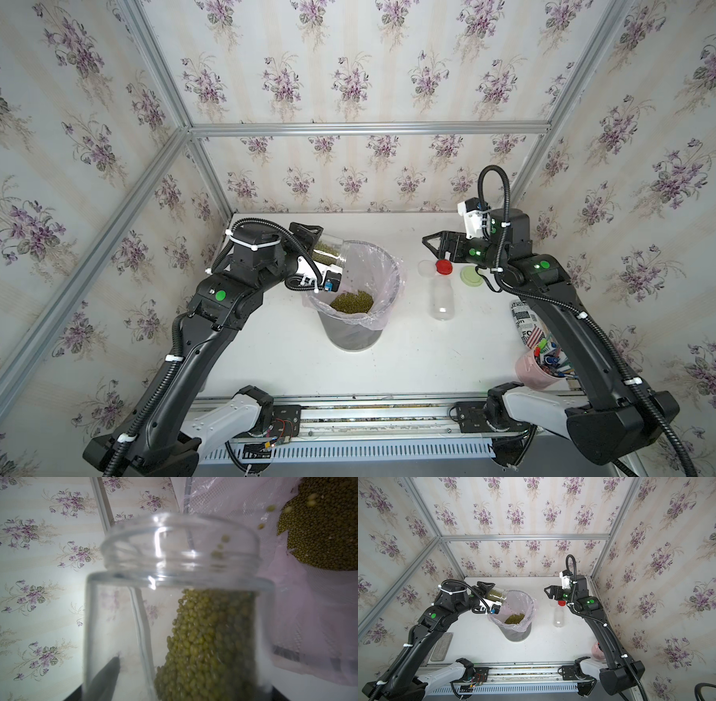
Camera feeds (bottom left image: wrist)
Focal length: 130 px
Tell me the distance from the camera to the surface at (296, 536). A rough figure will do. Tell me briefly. About 26 centimeters.
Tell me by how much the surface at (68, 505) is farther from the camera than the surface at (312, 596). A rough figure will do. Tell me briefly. Close to 40 centimeters.
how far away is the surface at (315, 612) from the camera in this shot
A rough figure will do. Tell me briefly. Looks like 12 centimeters.
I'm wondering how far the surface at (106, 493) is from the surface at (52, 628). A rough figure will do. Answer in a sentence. It comes to 60 centimeters.
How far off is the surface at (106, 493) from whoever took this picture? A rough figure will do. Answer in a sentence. It's about 61 centimeters away.
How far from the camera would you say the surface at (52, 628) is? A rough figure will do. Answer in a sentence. I'd say 47 centimeters.
